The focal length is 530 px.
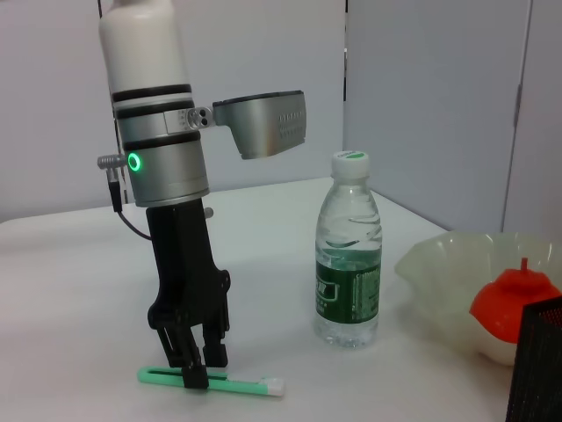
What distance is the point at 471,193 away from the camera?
714 millimetres

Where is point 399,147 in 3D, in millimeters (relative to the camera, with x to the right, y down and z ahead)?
(181, -104, 852)

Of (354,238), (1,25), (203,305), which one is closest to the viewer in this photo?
(203,305)

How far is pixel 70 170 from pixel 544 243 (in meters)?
0.70

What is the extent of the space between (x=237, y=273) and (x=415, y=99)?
1.243 feet

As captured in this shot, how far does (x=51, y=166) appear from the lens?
85.8 cm

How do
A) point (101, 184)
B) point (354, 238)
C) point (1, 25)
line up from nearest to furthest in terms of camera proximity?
point (354, 238) < point (1, 25) < point (101, 184)

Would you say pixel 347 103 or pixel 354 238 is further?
pixel 347 103

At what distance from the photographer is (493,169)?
2.202ft

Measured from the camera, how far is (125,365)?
481 mm

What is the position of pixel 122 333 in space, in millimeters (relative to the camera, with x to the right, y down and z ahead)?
(-163, 120, 530)

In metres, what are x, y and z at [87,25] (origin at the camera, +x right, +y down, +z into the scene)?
(-0.300, -0.281, 0.808)

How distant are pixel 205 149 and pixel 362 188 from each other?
1.736ft

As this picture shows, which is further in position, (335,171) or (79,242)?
(79,242)

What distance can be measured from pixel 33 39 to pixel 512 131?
67.6 centimetres

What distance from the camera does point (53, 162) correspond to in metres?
0.86

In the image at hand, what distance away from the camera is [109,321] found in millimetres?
552

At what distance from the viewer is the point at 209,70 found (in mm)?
890

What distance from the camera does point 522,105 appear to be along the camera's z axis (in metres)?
0.61

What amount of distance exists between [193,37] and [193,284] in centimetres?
58.2

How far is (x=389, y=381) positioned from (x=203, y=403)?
0.514 feet

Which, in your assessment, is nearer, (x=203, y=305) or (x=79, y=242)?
(x=203, y=305)

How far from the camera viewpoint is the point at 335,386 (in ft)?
1.47
